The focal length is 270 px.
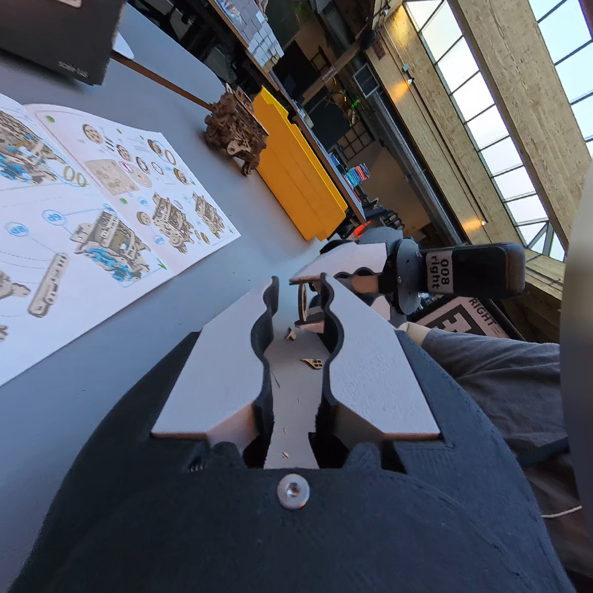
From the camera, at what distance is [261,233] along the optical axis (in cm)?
41.9

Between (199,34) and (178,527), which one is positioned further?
(199,34)

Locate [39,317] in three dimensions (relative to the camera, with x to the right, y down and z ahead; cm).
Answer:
(-12.1, 1.0, 13.0)

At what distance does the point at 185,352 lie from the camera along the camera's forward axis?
8.7cm

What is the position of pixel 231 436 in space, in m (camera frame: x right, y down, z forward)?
(-0.016, 0.035, 0.067)

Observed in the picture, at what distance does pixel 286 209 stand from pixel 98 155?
406 mm

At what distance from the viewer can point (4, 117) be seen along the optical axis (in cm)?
16.3

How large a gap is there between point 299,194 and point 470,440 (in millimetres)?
561

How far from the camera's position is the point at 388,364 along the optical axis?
8.0 cm

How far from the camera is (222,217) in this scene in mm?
338

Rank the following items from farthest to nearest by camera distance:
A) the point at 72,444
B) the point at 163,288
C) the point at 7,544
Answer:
the point at 163,288
the point at 72,444
the point at 7,544

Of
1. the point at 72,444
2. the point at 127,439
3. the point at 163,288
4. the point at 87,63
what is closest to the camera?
the point at 127,439

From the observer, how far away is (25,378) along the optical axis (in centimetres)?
11.6

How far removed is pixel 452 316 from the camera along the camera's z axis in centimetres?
82.7

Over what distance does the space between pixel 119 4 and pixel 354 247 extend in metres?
0.260

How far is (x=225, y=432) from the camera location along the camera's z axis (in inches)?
2.57

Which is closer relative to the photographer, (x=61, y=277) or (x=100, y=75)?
(x=61, y=277)

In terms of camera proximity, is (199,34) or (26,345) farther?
(199,34)

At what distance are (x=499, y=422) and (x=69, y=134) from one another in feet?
1.621

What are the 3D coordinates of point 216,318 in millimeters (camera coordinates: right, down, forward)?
(-30, 8, 102)

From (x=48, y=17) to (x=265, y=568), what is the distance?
1.046 ft

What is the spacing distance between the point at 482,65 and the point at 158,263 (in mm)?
4947

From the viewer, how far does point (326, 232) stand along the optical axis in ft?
1.918
